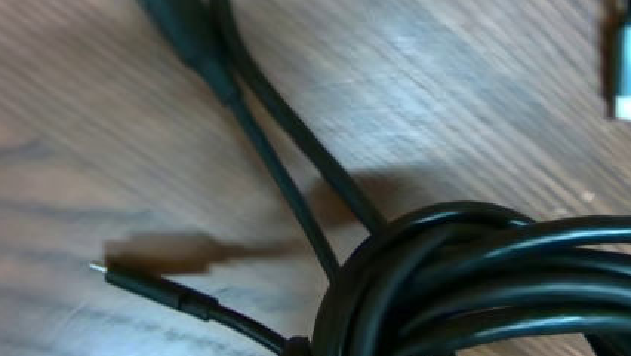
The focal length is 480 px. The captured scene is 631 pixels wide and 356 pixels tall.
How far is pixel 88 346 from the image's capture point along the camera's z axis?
0.467ft

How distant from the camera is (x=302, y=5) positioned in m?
0.134

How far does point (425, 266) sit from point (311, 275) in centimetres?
6.2

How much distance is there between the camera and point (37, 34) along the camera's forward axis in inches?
5.14

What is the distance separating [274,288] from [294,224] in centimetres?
2.0

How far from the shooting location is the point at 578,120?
0.474 ft

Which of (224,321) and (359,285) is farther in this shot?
(224,321)

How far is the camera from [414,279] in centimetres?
8.7

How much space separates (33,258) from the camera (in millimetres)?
138

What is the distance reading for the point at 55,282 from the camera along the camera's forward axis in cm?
13.9

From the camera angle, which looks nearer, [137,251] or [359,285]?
[359,285]

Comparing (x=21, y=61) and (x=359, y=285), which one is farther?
(x=21, y=61)

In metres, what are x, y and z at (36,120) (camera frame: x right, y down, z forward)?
(-0.074, -0.015, 0.133)

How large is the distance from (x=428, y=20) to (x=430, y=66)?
1.3 centimetres

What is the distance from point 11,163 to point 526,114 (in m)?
0.146

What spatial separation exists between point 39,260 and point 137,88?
5.5cm

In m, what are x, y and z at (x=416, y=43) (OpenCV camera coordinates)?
(0.029, -0.038, 0.138)

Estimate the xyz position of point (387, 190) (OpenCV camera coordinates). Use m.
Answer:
(0.022, 0.004, 0.143)

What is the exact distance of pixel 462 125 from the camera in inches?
5.59

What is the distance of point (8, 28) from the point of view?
130 millimetres
